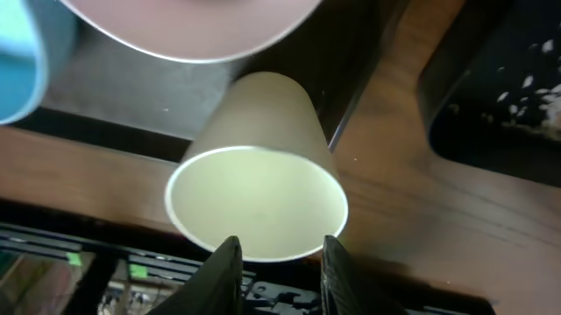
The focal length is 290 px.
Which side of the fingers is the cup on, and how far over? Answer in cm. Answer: 1.2 centimetres to the left
